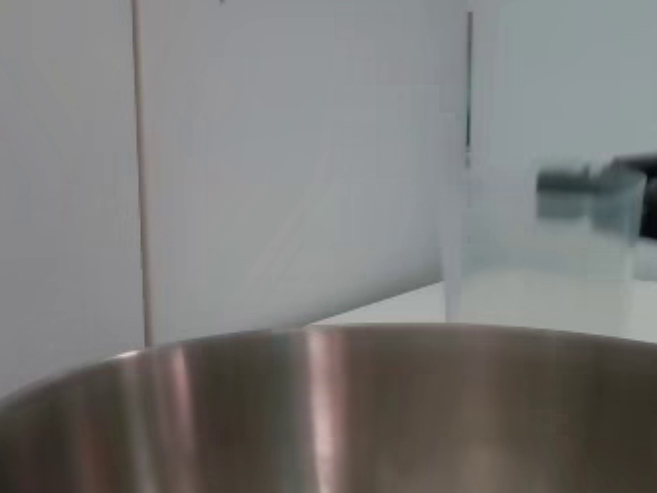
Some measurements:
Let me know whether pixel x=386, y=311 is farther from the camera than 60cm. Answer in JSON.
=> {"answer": true}
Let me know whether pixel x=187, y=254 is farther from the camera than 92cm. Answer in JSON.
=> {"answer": false}
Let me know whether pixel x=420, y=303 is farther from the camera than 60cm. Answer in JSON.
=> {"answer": true}
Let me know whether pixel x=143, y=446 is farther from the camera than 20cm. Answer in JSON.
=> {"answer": true}
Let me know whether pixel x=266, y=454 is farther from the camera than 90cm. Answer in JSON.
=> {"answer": false}
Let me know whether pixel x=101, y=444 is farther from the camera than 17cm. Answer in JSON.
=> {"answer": true}
